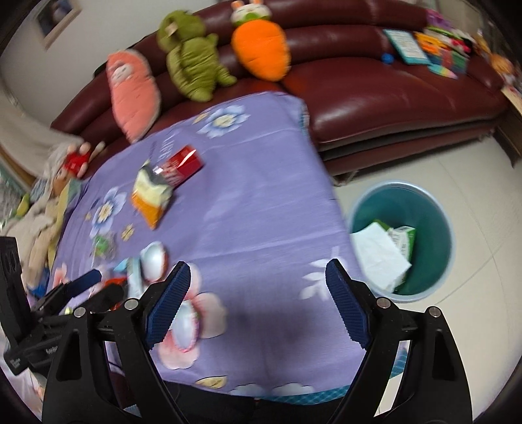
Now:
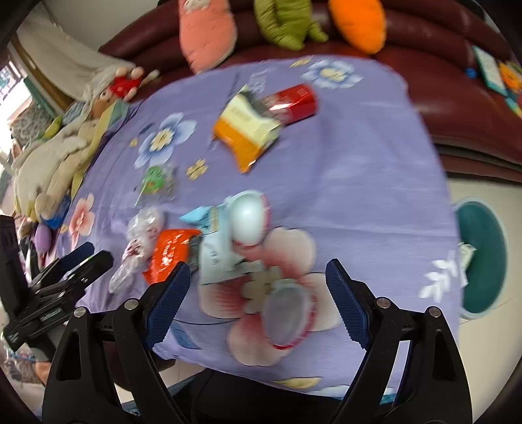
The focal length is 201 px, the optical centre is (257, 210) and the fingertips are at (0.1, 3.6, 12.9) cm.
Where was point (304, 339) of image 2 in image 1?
[198, 344]
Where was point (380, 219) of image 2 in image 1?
[249, 240]
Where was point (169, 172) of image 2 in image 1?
[111, 238]
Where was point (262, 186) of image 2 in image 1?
[165, 236]
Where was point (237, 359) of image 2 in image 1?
[166, 365]
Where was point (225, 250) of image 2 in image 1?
[140, 287]
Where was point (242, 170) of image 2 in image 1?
[152, 228]
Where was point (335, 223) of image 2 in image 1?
[213, 252]
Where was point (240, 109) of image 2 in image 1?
[142, 181]
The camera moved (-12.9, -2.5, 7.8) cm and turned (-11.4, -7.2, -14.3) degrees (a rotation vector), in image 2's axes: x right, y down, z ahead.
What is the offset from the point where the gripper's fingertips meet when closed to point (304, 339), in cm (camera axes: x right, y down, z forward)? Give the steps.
Match in image 1: (198, 344)
Lens distortion: too large to triangulate
Depth ≈ 18.1 cm
Right of the camera ≈ 5.0 cm
Down from the camera ≈ 13.9 cm
Offset = (right, down, depth) − fingertips = (5.0, 13.9, 18.1) − (0.1, 3.6, 12.9) = (4.9, 10.3, 5.2) cm
Between the fingers? no
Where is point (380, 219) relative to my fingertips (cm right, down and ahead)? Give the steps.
Match in image 1: (249, 240)
Lens distortion: too large to triangulate
Depth ≈ 21.2 cm
Right of the camera ≈ 14.9 cm
Down from the camera ≈ 1.2 cm
Offset = (right, down, depth) − fingertips = (14.9, 1.2, 21.2) − (0.1, 3.6, 12.9) = (14.8, -2.4, 8.3) cm
Between the fingers? no
